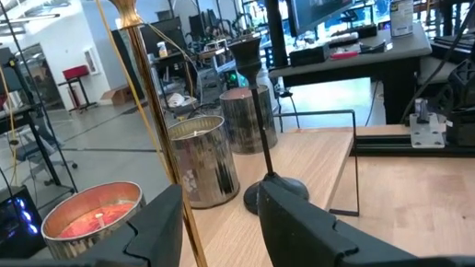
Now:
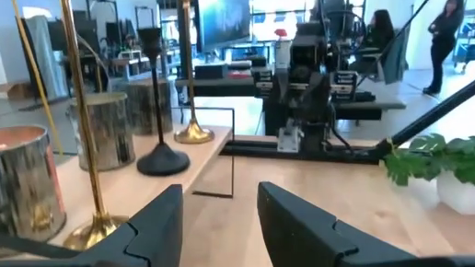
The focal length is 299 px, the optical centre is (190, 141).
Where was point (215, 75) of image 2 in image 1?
[316, 59]
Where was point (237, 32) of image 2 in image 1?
[337, 2]
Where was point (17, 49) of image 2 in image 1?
[114, 59]
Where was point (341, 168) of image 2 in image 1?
out of view
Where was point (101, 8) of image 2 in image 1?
[183, 4]
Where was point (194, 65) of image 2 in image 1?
[289, 51]
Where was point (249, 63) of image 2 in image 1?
[355, 35]
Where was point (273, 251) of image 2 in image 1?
on the gripper
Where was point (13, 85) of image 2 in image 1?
[115, 91]
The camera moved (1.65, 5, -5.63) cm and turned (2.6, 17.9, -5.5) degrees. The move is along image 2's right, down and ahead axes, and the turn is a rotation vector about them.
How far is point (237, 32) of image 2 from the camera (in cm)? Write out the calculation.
In image 1: (337, 2)
Lens distortion: small
Corrected for the turn = (337, 2) rotated by (-2.6, -17.9, 5.5) degrees = (242, 40)
Shift in y = 40 - 32 = 8 px, too small to triangulate
Depth by eye ≈ 140.0 cm
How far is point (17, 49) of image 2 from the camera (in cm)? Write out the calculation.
In image 1: (114, 59)
Lens distortion: small
Corrected for the turn = (114, 59) rotated by (-2.6, -17.9, 5.5) degrees = (13, 51)
Shift in x = 13 - 17 = -4 px, too small to triangulate
Depth by eye ≈ 502.3 cm
